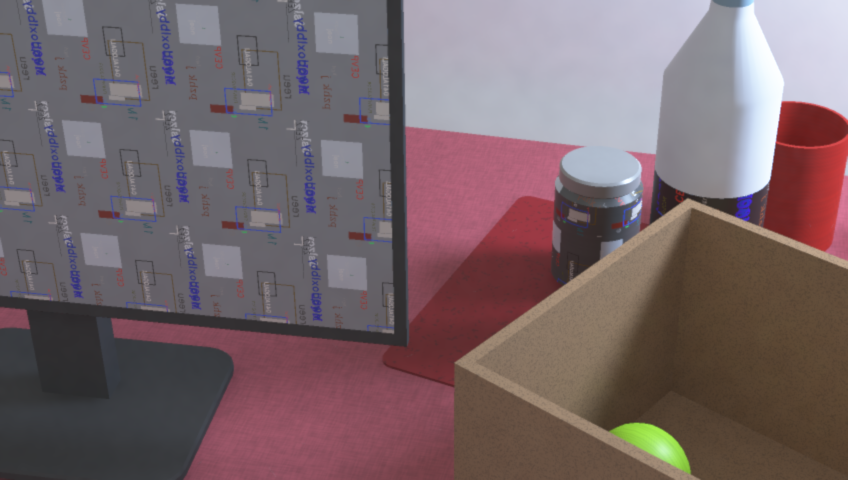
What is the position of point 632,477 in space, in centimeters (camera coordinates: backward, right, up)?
(-78.0, 11.7, -13.3)

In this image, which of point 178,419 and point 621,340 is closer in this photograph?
point 621,340

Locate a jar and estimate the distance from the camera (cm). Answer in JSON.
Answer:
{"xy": [593, 208], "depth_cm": 115.1}

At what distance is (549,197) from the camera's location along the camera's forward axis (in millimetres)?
1351

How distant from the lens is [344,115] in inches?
35.32

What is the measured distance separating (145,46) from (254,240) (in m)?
0.15

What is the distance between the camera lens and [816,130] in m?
1.27

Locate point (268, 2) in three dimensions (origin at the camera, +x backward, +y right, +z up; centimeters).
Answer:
(-86.4, -9.7, 14.7)

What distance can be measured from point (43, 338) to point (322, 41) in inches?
13.88

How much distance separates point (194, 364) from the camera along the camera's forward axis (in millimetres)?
1114

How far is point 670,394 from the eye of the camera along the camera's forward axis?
3.557 ft

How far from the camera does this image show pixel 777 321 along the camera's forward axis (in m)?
0.99

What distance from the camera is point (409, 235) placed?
4.247 ft

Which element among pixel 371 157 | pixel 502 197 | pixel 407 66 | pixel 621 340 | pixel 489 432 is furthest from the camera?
pixel 407 66

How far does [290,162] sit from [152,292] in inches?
6.29

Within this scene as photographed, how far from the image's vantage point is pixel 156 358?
1.12 metres

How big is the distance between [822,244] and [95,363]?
64.5cm
